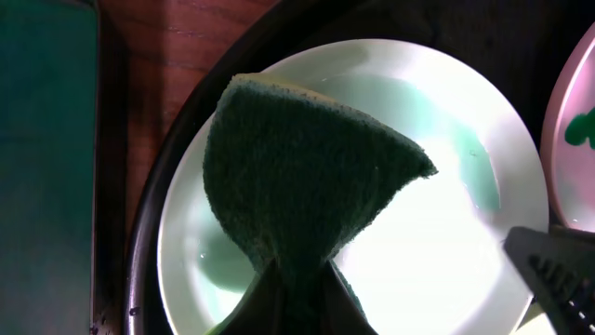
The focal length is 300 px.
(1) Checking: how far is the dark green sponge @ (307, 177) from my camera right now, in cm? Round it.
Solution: 8 cm
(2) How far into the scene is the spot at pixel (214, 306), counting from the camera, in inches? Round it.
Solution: 5 in
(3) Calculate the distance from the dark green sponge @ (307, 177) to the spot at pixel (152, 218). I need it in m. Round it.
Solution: 0.08 m
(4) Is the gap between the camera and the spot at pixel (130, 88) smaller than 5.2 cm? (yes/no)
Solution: no
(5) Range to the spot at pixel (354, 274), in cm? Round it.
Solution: 15 cm
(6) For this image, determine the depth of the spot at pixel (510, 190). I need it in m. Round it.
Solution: 0.16 m
